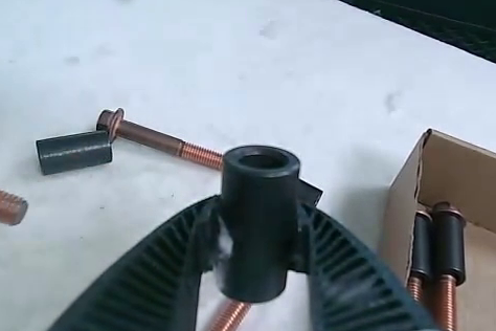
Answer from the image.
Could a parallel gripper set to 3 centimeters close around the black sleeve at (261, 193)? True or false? True
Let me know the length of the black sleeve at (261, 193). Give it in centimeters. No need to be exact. 4 centimeters
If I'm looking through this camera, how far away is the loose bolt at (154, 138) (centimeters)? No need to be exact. 26 centimeters
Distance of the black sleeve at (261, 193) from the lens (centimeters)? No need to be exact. 12 centimeters
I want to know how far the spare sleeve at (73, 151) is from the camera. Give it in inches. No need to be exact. 9 inches
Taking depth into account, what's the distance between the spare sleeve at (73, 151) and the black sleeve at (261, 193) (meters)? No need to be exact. 0.15 meters
